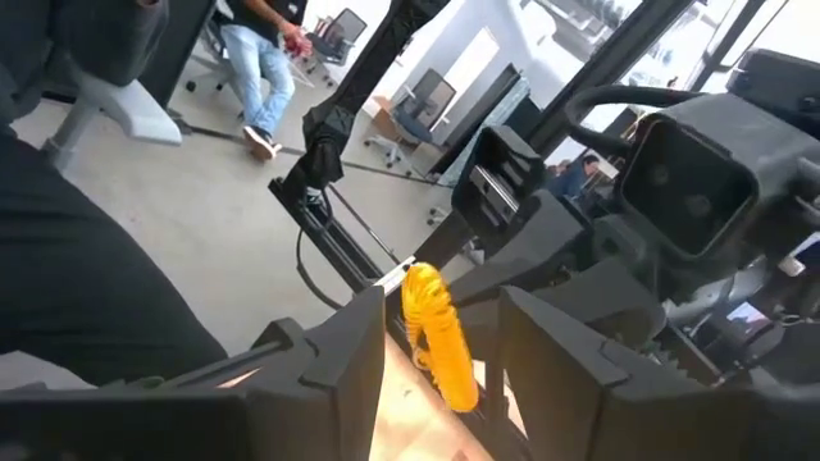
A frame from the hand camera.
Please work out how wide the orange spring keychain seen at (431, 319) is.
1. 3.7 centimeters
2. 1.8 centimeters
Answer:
2
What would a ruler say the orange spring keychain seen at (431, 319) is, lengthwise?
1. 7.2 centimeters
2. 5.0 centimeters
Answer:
2
